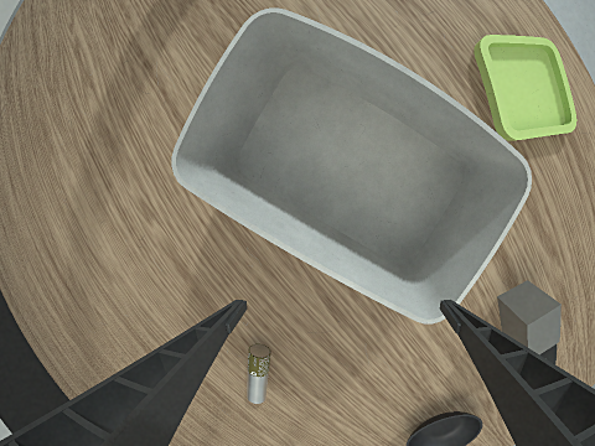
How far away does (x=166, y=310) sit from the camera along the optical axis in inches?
10.04

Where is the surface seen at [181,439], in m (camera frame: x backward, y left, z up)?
(-0.323, 0.209, -0.353)

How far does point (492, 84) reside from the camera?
0.487ft

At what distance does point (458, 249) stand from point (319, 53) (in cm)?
14.3

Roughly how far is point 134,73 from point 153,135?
0.247ft

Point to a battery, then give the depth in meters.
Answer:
[258,373], 0.226 meters

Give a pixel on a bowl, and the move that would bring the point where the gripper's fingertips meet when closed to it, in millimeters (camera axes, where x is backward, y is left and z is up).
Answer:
(446, 430), offset (-124, -157, -229)

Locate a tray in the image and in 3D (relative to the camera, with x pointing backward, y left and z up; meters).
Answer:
(526,86), at (-0.148, -0.188, 0.119)

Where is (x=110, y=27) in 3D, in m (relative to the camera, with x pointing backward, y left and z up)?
(-0.205, 0.228, 0.220)

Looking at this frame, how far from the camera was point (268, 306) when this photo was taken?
0.757ft

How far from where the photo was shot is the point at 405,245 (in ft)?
0.643

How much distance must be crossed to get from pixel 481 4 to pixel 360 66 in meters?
0.168

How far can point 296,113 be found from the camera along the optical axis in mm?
190

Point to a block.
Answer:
(531, 316)

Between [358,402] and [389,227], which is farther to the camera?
[358,402]

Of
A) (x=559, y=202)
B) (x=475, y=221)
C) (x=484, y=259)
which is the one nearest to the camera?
(x=484, y=259)

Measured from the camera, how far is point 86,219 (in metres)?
0.256

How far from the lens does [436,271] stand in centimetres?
15.2

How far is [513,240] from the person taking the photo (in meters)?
0.180

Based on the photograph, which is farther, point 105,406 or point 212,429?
point 212,429

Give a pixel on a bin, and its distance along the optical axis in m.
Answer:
[351, 164], 0.191 m

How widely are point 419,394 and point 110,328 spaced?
38.6 cm
